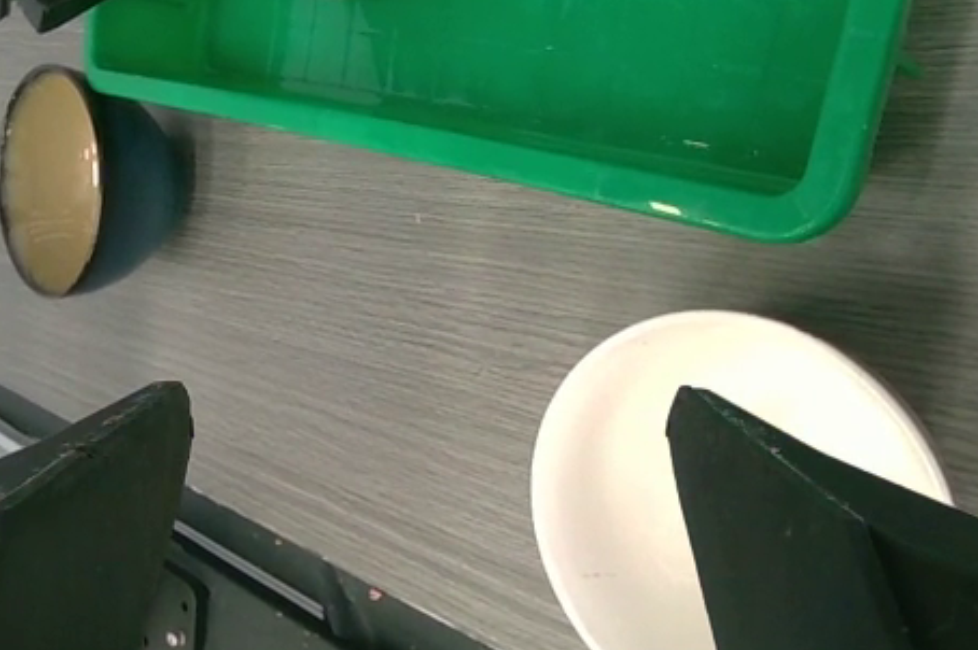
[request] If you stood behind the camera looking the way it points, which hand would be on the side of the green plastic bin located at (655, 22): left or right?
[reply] right
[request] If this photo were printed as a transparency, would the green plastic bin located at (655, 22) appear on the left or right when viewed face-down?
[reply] left
